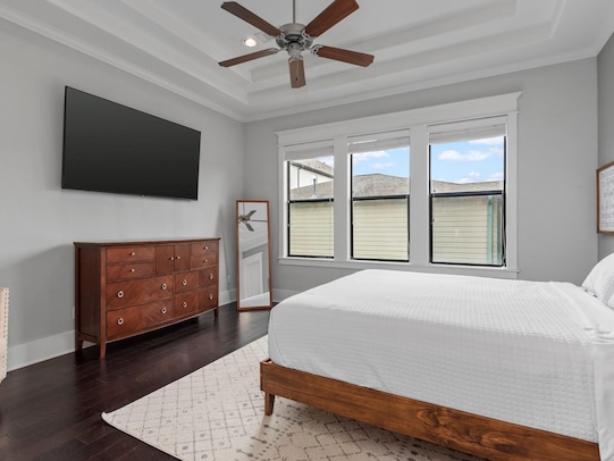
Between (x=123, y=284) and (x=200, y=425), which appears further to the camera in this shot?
(x=123, y=284)

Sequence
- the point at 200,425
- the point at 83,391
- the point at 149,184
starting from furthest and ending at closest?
the point at 149,184
the point at 83,391
the point at 200,425

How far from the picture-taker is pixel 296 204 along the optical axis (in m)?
5.16

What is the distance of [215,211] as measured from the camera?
487 centimetres

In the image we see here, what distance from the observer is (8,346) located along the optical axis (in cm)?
268

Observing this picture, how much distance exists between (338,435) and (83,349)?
2.63 meters

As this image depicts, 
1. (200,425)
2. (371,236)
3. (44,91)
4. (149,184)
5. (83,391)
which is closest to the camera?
(200,425)

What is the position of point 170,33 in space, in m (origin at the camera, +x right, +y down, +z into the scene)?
(-1.35, -1.95, 3.34)

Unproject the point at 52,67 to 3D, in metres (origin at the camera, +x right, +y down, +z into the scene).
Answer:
(-2.27, -1.45, 2.98)

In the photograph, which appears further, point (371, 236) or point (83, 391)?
point (371, 236)

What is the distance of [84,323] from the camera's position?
10.1 feet

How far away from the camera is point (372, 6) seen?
3122 mm

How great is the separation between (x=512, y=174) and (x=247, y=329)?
132 inches

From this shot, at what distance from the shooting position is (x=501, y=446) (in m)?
1.45

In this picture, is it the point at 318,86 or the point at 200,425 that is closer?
the point at 200,425

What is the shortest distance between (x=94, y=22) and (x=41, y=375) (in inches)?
116

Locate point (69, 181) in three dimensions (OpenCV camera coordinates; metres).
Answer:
(-2.18, -0.45, 3.06)

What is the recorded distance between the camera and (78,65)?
3.18 m

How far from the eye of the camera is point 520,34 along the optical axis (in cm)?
333

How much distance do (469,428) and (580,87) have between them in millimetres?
3618

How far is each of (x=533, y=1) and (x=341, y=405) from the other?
138 inches

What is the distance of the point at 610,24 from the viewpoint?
2.93 meters

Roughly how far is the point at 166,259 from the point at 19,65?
204 centimetres
